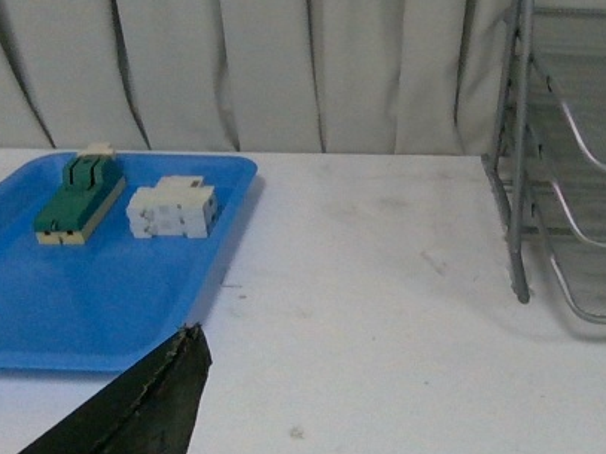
The green-topped block near (x=78, y=201) width? Tell me briefly.
=> Something like 0.051 meters.
What's the minimum gripper opening that fits around the white block near (x=173, y=210)? Tell me briefly.
=> The white block near (x=173, y=210): about 0.082 meters.
Sanity check: how long is the green-topped block near (x=78, y=201) really? Tell me briefly.
=> I'd put the green-topped block near (x=78, y=201) at 0.114 meters.
How far does the rack lie from the point of view of this shot? Tell me briefly.
=> 0.498 meters.
